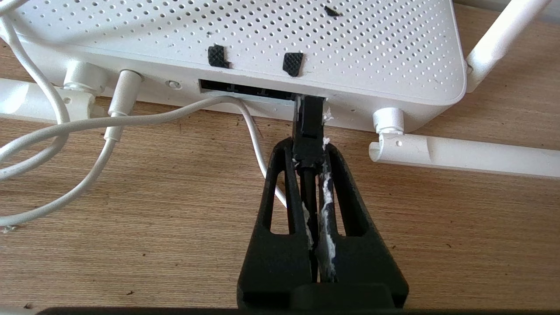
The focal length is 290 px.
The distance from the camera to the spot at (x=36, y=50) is 10.5 centimeters.
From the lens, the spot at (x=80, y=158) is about 12.3 centimeters away.
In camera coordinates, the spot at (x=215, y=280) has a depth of 11.7 centimeters.
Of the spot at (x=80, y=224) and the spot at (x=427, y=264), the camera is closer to the spot at (x=80, y=224).
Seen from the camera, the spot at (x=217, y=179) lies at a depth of 13.0 centimeters.
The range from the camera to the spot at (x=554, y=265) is 14.6 centimeters.
